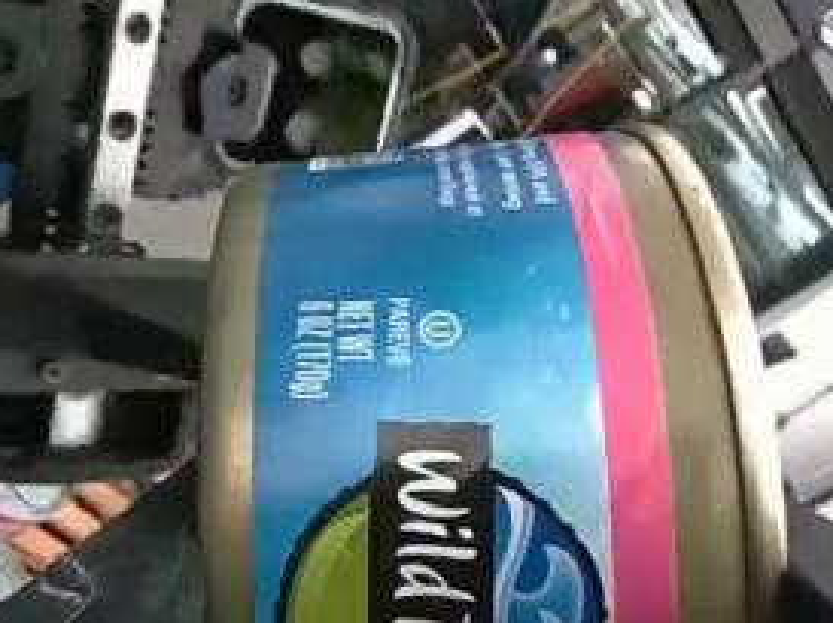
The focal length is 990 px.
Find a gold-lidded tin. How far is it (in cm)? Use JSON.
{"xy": [487, 621], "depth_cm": 7.6}
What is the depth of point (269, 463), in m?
0.08
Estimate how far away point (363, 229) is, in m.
0.09
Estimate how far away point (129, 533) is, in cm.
7.8
